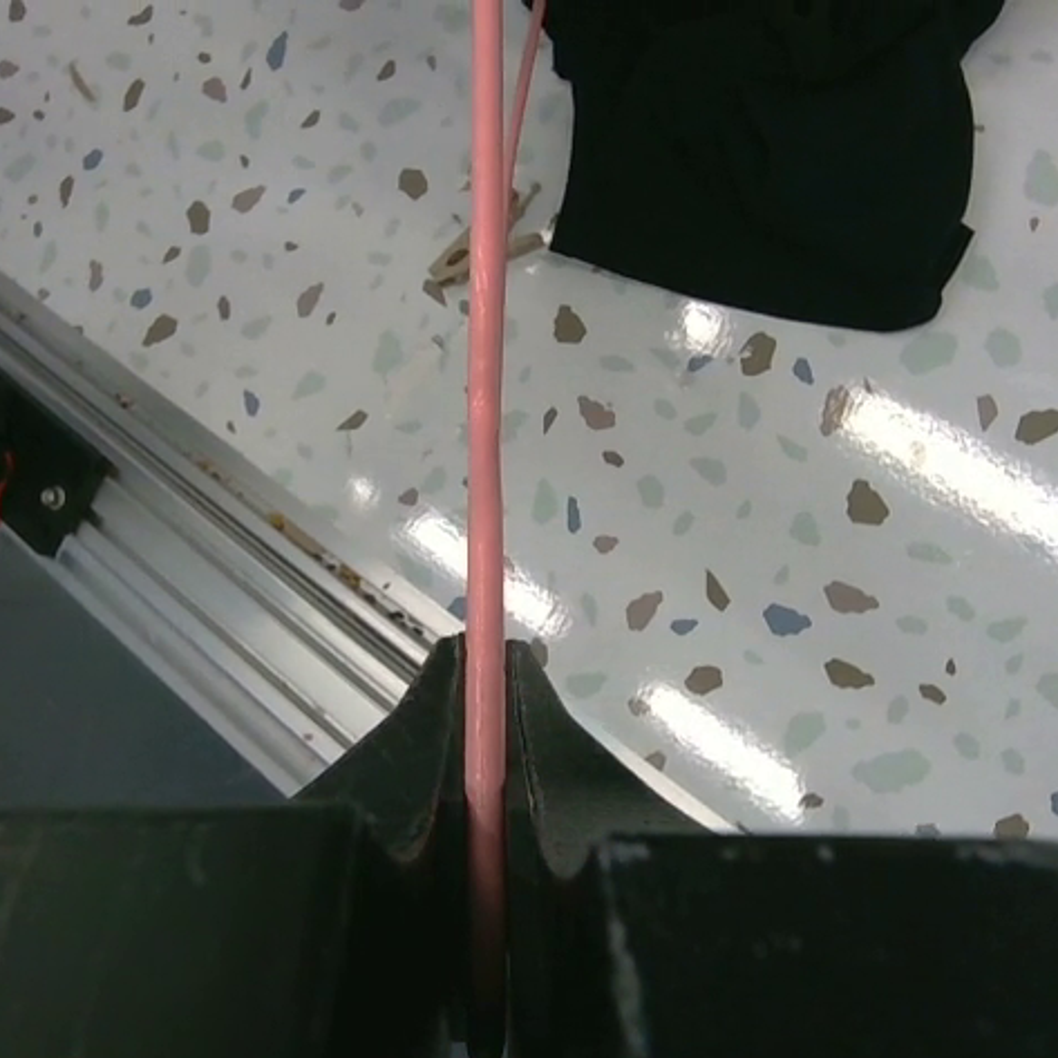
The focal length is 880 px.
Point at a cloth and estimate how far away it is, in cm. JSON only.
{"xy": [772, 150], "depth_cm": 35.0}
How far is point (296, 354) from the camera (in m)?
0.465
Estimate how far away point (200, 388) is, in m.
0.488
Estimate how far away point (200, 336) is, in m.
0.490
